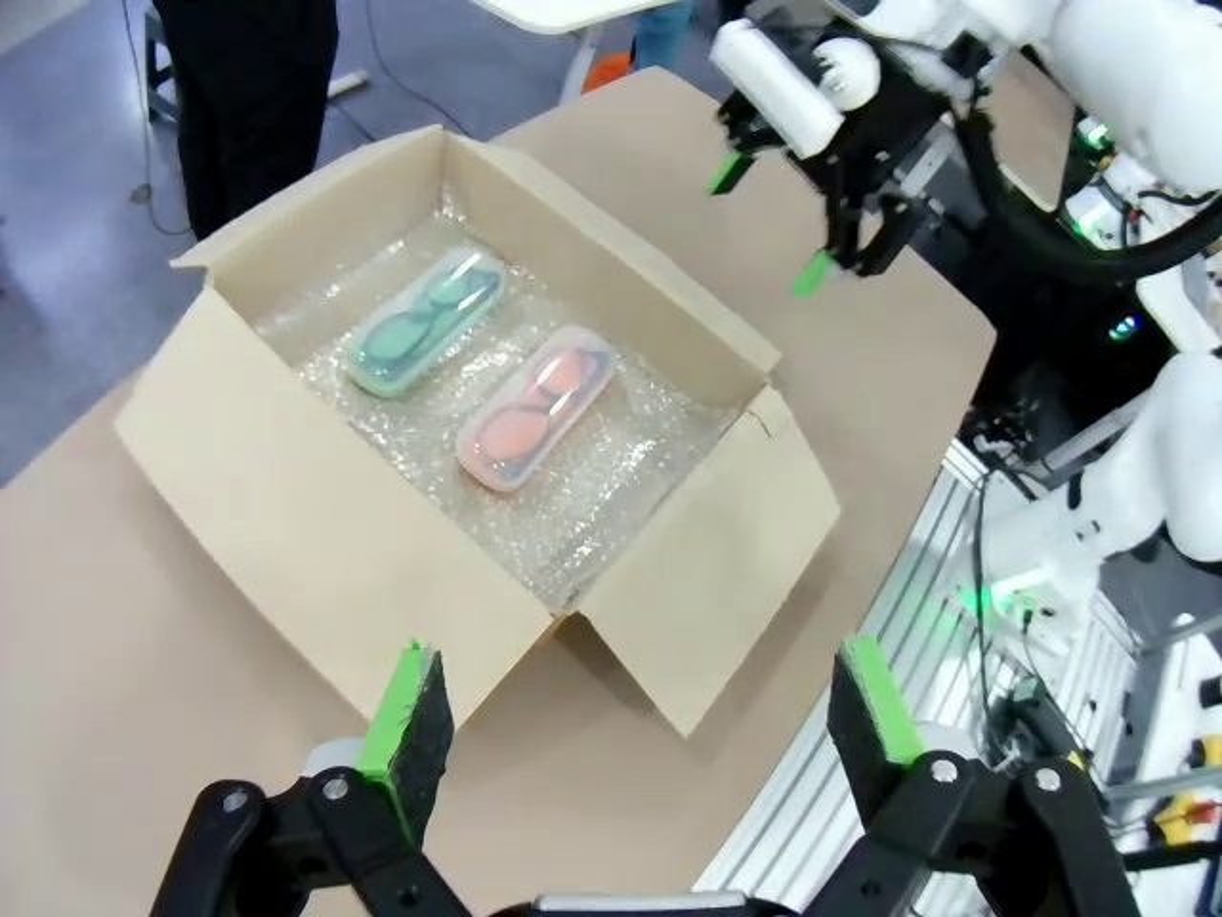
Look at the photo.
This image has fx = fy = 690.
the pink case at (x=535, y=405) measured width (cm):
6
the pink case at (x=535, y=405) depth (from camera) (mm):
554
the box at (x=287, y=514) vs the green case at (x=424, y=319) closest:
box
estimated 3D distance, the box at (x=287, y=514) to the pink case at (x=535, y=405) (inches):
9
